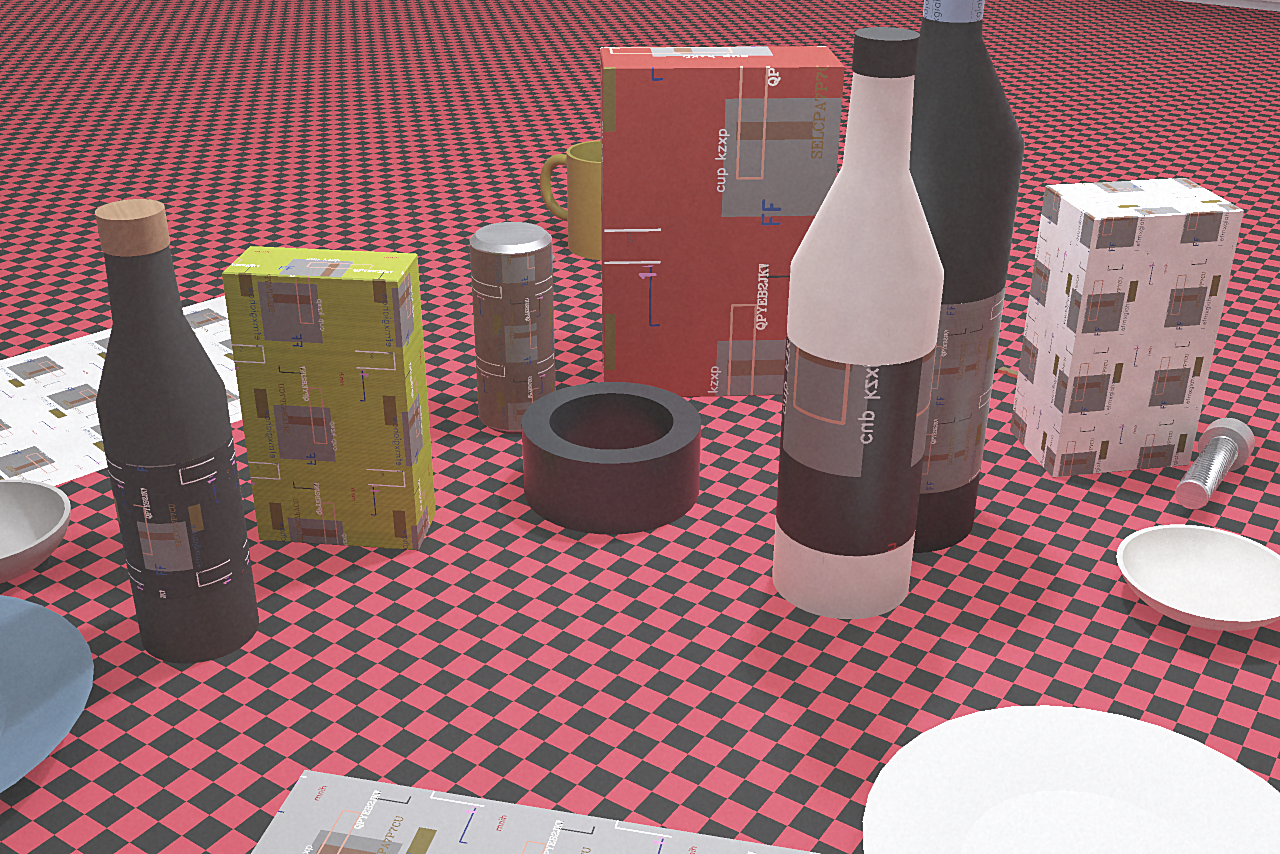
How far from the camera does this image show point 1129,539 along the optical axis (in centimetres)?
77.8

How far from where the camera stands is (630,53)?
0.91m

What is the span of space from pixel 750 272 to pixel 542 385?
16.2 cm

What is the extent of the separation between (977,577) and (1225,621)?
0.13 m

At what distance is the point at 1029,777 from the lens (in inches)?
24.60

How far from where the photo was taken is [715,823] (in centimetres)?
60.7

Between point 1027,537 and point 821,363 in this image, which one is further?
point 1027,537

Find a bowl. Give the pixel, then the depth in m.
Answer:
[1203, 576], 0.777 m

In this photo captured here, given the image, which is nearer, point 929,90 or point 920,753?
point 920,753

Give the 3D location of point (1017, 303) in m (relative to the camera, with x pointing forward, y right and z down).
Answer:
(1.145, 0.312, -0.102)

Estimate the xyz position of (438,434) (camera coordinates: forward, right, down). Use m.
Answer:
(0.932, -0.135, 0.005)

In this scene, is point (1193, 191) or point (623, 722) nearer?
point (623, 722)

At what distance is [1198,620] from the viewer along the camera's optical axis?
716 mm

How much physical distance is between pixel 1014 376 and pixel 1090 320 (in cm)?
18.2

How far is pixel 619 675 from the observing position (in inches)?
27.56

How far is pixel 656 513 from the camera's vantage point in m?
0.82

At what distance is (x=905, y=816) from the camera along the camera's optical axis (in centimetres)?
59.3

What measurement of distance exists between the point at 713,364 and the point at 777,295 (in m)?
0.07
